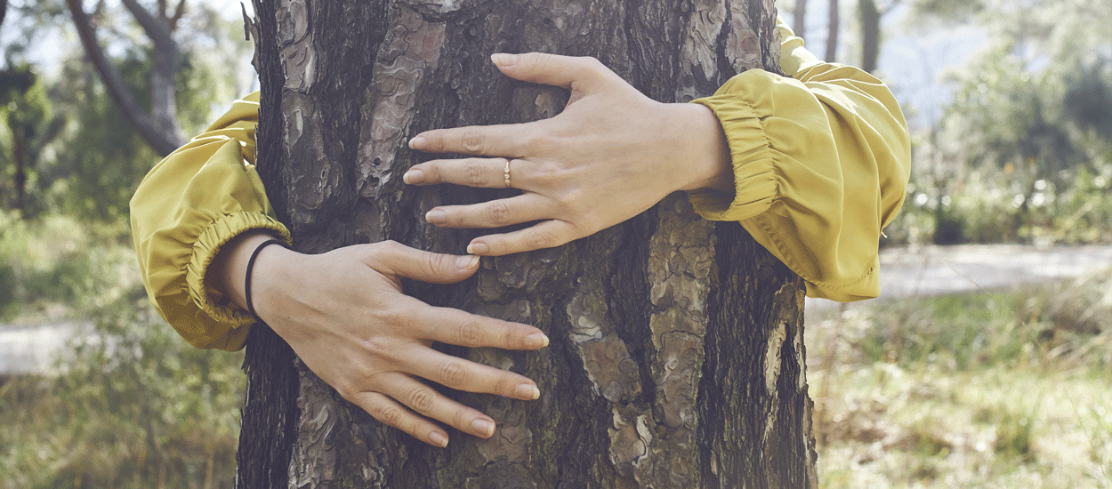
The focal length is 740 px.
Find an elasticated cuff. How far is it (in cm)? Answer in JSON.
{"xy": [743, 164], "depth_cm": 48.2}
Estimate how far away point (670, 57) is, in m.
0.55
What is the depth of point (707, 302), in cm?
55.7
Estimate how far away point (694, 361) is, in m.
0.55
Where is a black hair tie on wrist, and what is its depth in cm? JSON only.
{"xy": [252, 268], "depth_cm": 52.4}
